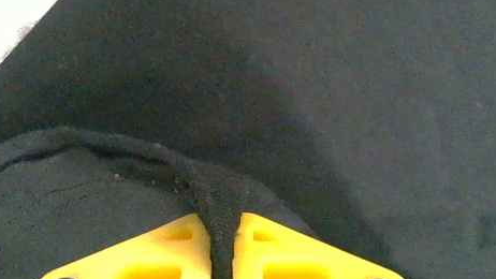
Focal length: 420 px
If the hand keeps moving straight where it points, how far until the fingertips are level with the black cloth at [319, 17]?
105 millimeters

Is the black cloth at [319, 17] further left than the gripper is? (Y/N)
N

